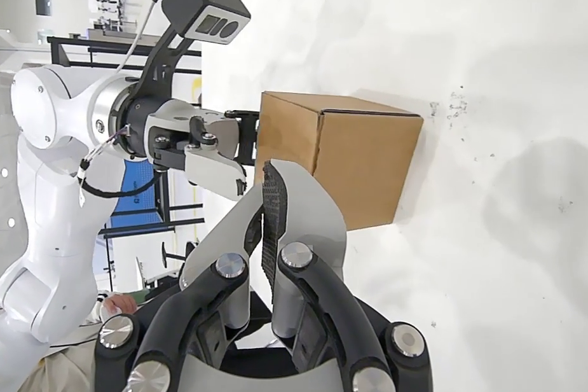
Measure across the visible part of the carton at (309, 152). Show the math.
True size ≈ 11.0 cm
Opposite edges: (258, 139), (406, 177)
Apparent size = sqrt((406 - 258)^2 + (177 - 139)^2) = 153 px
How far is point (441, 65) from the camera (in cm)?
18.1
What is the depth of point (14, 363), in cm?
41.4
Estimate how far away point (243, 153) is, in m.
0.28
